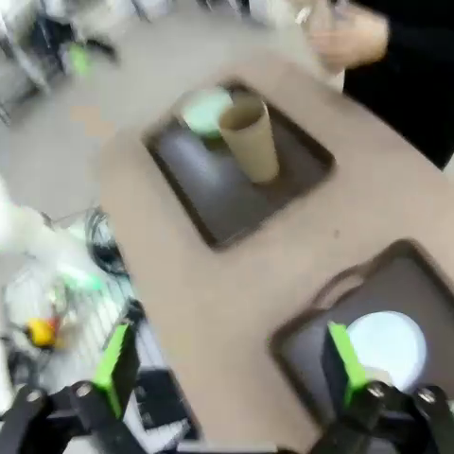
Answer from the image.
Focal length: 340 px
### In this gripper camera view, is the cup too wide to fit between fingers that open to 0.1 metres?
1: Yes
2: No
2

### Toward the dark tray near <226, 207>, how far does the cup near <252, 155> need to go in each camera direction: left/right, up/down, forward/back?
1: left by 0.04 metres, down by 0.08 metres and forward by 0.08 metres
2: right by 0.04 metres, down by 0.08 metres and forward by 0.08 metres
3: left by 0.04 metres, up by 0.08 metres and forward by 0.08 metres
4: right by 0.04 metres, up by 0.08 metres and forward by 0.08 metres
1

